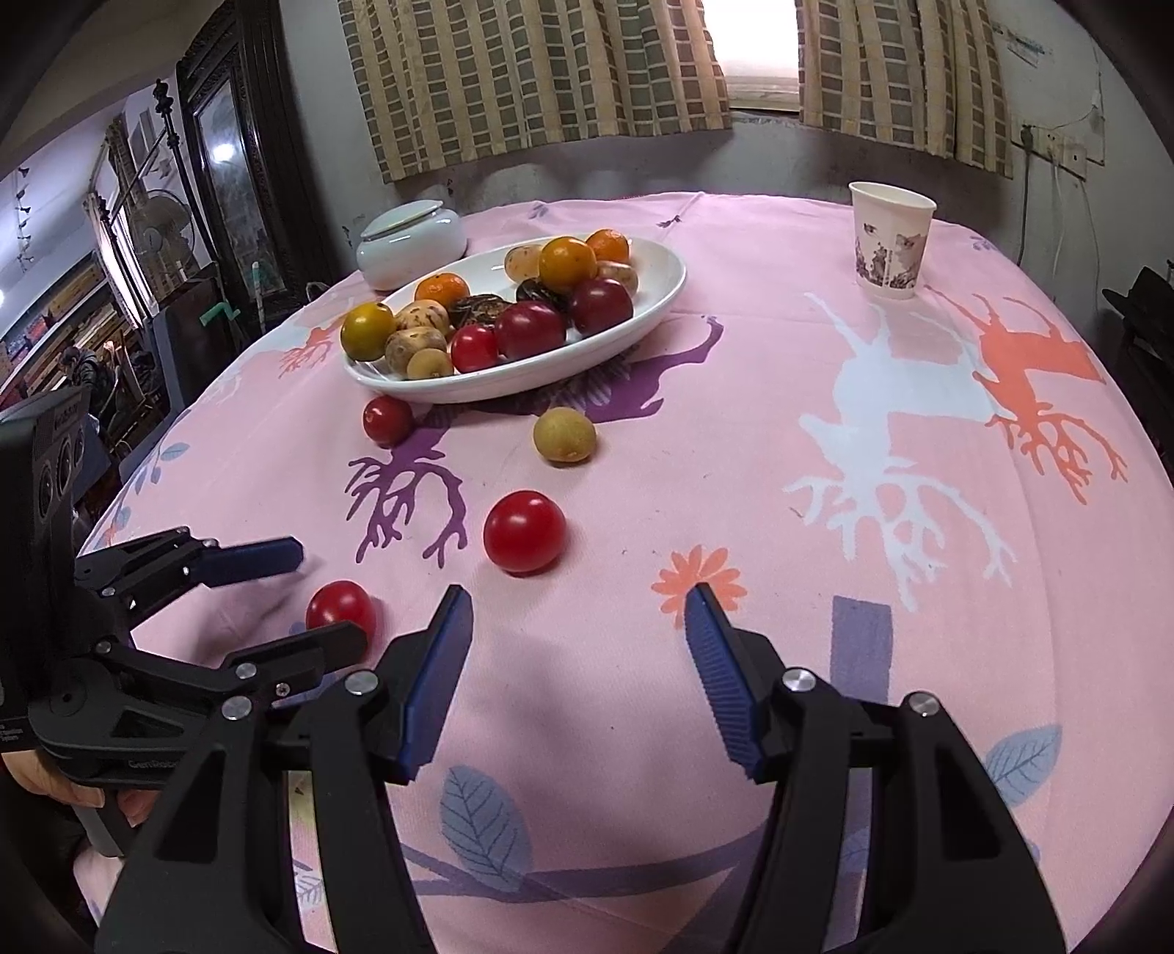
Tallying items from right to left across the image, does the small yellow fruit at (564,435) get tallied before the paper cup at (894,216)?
no

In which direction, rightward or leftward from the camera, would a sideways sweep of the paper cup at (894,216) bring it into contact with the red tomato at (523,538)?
leftward

